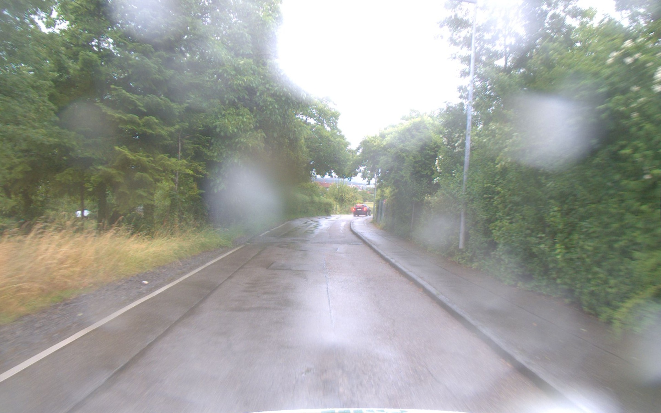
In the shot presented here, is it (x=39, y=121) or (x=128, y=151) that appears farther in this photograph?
(x=128, y=151)

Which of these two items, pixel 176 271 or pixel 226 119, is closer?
pixel 176 271

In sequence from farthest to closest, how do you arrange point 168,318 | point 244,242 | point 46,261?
point 244,242
point 46,261
point 168,318

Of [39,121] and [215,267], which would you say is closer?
[39,121]

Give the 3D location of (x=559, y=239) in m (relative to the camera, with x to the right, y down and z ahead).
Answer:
(3.51, 0.54, 8.74)

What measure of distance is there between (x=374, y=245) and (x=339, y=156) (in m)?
19.1

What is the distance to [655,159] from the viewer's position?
5.86 m

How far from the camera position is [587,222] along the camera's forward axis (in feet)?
25.2

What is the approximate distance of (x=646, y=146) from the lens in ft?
18.9

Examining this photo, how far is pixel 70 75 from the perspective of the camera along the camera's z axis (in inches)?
637

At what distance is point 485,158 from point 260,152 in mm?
8670

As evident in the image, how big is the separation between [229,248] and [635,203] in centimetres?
1368

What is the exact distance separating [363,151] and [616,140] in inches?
706

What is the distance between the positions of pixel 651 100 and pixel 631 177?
4.26ft

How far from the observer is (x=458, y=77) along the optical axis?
16.0 m

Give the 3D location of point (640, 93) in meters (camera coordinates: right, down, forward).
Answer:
(3.70, -1.27, 6.75)

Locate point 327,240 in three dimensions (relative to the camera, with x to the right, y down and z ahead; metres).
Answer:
(-0.38, 1.56, 24.14)

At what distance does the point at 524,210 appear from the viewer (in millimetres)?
10030

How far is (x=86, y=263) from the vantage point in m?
9.67

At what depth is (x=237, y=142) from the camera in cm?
1848

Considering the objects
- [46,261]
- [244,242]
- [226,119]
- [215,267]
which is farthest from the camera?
[244,242]

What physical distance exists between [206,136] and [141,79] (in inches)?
156

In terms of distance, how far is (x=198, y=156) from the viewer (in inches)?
764
